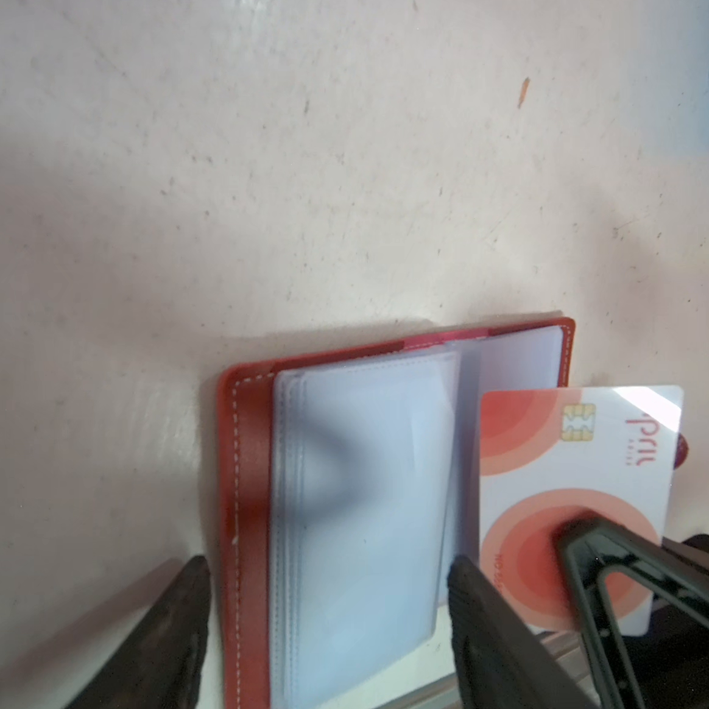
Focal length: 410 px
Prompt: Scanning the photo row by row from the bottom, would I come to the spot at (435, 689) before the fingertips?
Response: yes

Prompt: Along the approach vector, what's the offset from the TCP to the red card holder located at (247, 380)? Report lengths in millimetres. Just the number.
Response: 19

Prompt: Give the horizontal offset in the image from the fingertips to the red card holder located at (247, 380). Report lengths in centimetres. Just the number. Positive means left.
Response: 1.8

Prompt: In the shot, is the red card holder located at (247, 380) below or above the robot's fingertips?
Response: above

